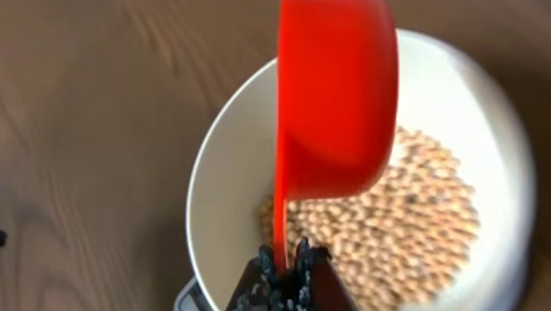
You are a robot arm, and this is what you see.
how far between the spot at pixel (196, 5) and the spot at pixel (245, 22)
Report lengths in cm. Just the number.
7.5

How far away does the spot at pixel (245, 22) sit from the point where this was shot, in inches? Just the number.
17.4

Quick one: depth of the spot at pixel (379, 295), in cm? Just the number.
25.4

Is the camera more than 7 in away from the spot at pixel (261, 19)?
yep

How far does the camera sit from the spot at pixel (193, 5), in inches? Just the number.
19.2

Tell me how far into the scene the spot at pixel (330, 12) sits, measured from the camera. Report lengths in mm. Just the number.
114

